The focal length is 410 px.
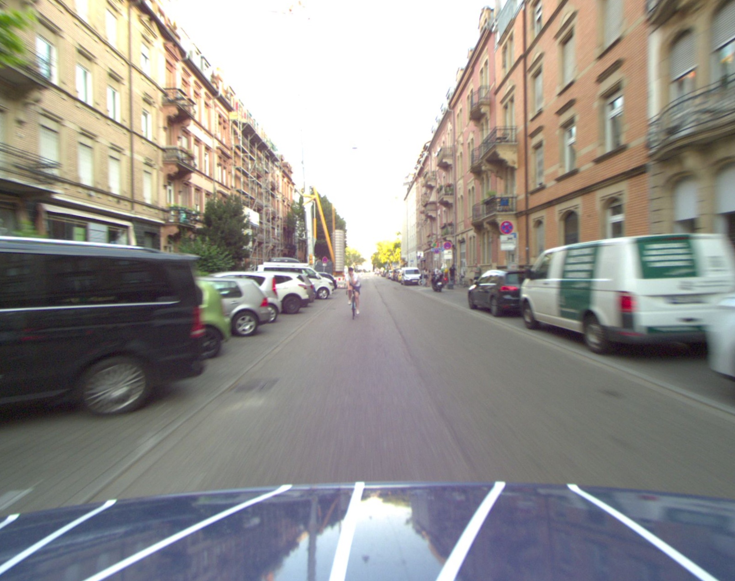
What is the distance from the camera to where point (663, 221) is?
10.8 meters

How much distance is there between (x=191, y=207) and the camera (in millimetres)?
28515

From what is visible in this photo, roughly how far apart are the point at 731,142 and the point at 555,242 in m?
8.55

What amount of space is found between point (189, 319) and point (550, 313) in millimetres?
6877

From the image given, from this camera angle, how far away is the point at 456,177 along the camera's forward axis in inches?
1412

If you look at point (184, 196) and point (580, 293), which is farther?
point (184, 196)

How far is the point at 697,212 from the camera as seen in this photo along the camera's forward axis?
393 inches

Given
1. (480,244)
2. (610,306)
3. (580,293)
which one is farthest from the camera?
(480,244)

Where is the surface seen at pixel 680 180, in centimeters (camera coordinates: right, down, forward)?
(770, -273, 1023)

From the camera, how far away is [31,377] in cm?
392

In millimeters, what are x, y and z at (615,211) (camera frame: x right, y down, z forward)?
(8089, -2596, 13585)

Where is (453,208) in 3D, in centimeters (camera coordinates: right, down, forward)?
(775, -744, 3711)

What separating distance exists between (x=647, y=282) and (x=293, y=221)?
50480mm

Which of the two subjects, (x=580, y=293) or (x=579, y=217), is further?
(x=579, y=217)

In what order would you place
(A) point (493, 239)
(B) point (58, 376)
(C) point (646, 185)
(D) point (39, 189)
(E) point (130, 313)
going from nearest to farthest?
(B) point (58, 376) → (E) point (130, 313) → (C) point (646, 185) → (D) point (39, 189) → (A) point (493, 239)

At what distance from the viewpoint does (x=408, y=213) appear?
7900 cm

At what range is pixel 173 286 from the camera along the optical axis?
4.78m

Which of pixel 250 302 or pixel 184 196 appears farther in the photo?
pixel 184 196

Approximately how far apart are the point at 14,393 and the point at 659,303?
7.88 m

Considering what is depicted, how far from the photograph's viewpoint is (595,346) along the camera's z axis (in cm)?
705

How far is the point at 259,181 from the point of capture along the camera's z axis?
42.7m

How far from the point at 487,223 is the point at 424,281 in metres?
16.7

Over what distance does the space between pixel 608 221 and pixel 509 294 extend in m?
4.69
